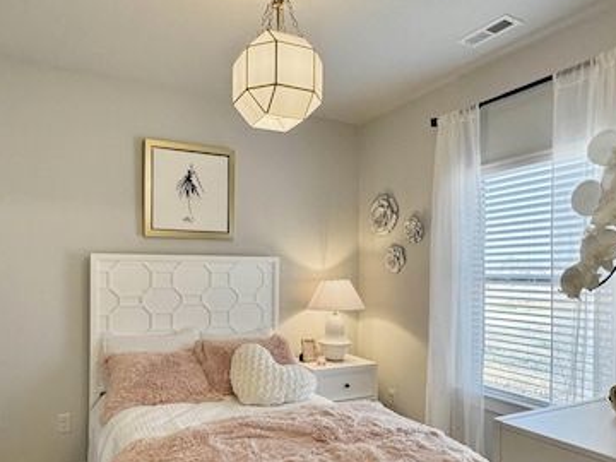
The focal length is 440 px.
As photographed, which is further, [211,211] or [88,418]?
[211,211]

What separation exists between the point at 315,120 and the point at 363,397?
2.33 metres

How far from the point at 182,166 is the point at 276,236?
943 mm

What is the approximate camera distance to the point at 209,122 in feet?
11.1

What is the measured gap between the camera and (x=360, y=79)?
3.26m

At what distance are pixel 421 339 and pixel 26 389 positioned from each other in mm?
2780

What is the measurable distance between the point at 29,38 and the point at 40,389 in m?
2.15

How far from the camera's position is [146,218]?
3020 millimetres

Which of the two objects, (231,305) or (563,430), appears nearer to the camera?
(563,430)

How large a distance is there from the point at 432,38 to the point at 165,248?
2.17 metres

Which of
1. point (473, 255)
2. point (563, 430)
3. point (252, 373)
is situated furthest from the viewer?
point (473, 255)

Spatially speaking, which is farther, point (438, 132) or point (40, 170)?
point (438, 132)

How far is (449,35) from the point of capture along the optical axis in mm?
2735

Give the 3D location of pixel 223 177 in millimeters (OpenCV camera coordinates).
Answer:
(-676, -394, 3360)

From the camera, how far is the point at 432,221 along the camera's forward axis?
10.7 ft

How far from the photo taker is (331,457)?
167cm

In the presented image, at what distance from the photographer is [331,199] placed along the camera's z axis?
3.93m

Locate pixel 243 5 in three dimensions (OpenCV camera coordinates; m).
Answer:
(-0.35, -1.13, 2.34)

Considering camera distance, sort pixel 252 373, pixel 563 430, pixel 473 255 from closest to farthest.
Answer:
pixel 563 430, pixel 252 373, pixel 473 255

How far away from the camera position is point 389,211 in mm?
3724

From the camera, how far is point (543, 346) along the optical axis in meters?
2.62

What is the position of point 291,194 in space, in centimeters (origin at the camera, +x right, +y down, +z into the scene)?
(-17, -28, 372)

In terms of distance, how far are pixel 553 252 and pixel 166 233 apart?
7.95ft
